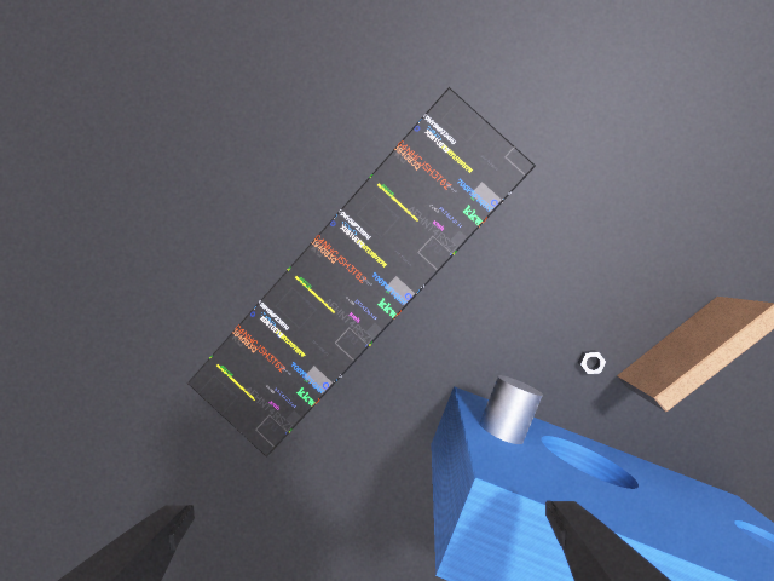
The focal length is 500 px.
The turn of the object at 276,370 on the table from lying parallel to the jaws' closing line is 46 deg.
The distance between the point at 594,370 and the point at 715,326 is 7 centimetres.
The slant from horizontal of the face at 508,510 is 0 deg.
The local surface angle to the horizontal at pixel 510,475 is 90 deg.
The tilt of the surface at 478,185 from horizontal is 0 deg.
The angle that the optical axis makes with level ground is 84 deg.
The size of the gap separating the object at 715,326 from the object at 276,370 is 13 centimetres.
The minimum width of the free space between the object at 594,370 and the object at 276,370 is 10 centimetres.
